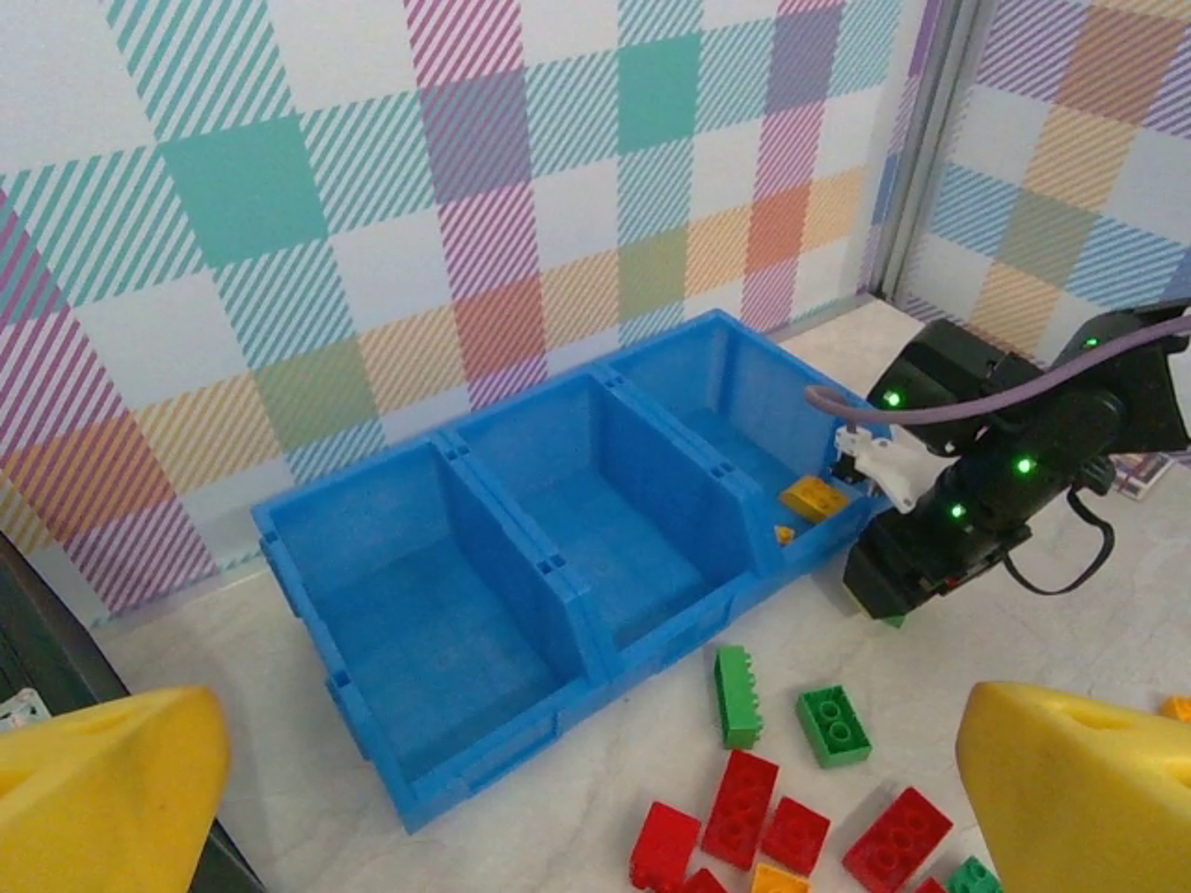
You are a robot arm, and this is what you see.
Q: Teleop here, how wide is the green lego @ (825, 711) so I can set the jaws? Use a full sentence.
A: The width across the green lego @ (825, 711) works out to 0.037 m.
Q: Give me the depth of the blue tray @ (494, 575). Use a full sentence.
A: The blue tray @ (494, 575) is at a depth of 0.579 m.
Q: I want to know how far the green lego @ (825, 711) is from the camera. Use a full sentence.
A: The distance from the camera to the green lego @ (825, 711) is 0.507 m.
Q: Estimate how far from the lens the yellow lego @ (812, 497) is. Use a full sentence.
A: The camera sees the yellow lego @ (812, 497) at a depth of 0.654 m.
